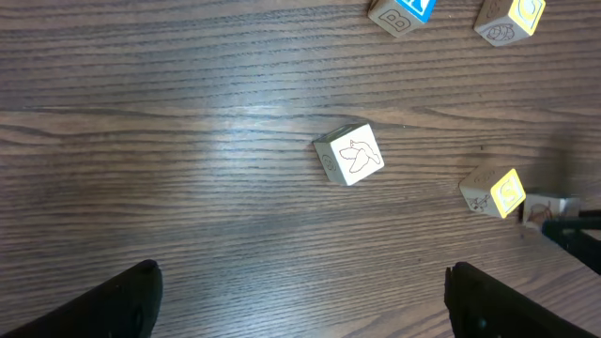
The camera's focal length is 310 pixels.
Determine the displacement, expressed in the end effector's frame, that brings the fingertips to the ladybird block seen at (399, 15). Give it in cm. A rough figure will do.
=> right 6 centimetres; up 8 centimetres; forward 15 centimetres
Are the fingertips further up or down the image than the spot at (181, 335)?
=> up
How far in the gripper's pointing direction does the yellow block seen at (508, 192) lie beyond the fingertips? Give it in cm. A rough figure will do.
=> 13 centimetres
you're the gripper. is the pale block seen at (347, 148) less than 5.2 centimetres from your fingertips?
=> no
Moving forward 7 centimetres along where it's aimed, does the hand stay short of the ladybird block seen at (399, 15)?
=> yes
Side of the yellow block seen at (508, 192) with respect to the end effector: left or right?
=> right
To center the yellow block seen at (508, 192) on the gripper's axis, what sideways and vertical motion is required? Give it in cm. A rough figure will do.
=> right 16 centimetres; down 5 centimetres
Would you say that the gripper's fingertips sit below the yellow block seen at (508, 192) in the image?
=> yes
